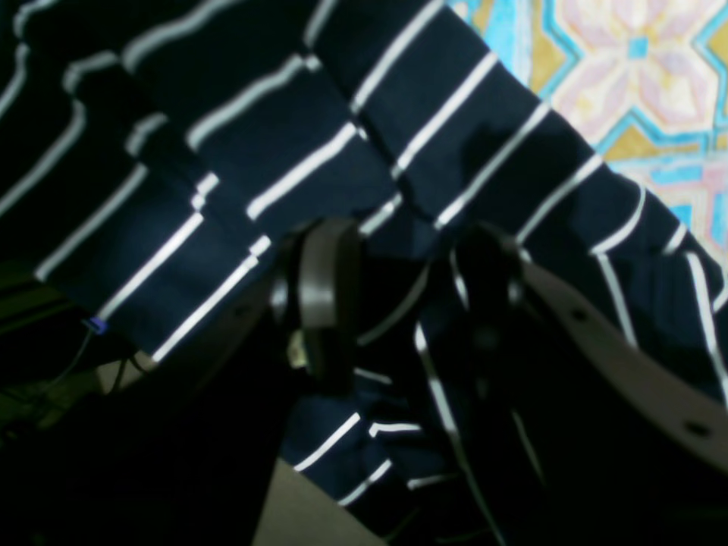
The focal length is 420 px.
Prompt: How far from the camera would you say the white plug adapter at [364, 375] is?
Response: Not visible.

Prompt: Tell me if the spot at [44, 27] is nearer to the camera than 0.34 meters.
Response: Yes.

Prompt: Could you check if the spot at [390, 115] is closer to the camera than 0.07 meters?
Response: No.

